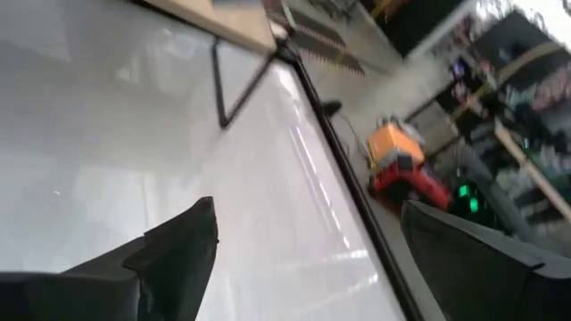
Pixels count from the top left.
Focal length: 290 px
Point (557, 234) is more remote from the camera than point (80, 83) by 205 cm.
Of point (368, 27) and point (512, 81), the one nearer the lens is point (512, 81).
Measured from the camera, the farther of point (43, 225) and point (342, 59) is point (342, 59).
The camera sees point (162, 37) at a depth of 49 cm.
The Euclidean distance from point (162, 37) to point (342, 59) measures 300 cm.
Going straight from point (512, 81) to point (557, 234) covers 135 cm.
